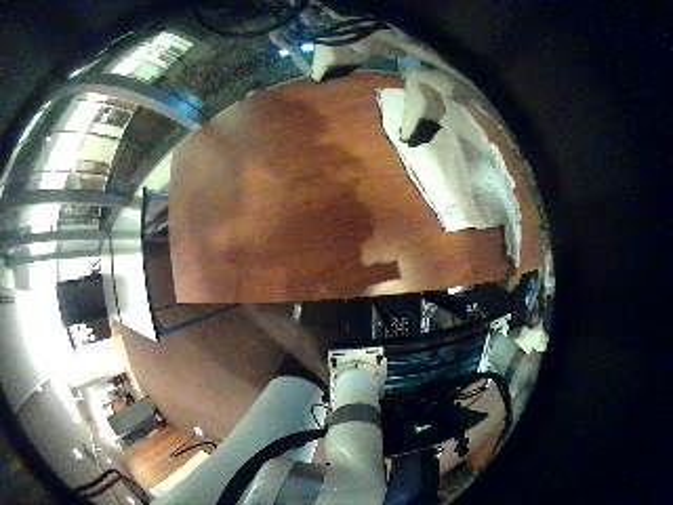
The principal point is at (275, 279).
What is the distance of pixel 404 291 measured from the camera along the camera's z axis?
225 millimetres

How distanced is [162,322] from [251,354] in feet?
5.134

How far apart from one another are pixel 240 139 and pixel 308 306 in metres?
1.003

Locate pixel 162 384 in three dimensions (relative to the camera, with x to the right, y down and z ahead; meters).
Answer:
(-2.350, 2.211, 2.494)

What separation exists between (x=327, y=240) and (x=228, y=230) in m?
0.230

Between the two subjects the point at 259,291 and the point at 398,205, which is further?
the point at 259,291

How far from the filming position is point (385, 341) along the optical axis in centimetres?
30.0

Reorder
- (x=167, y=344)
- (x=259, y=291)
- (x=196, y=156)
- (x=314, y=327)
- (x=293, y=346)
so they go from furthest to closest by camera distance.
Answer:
(x=167, y=344) > (x=293, y=346) > (x=314, y=327) > (x=196, y=156) > (x=259, y=291)

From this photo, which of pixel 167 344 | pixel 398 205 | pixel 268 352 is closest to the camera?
pixel 398 205

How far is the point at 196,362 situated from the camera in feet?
5.783

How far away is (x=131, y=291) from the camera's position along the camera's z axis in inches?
28.02

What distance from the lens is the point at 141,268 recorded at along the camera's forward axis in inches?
24.03

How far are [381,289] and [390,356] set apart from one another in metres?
0.178

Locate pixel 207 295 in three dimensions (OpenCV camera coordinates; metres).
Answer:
(-0.184, 0.043, 0.413)

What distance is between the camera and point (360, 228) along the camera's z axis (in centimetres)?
24.7

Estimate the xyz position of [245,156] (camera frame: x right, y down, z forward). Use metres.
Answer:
(-0.071, -0.304, 0.322)

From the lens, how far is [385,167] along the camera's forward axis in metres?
0.208

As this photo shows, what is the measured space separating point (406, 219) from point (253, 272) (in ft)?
1.047

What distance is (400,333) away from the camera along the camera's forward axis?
1.017 feet

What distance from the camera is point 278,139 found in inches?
11.14

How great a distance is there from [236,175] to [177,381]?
3.105 meters

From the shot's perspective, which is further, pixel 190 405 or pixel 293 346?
pixel 190 405

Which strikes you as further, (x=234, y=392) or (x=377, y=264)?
(x=234, y=392)
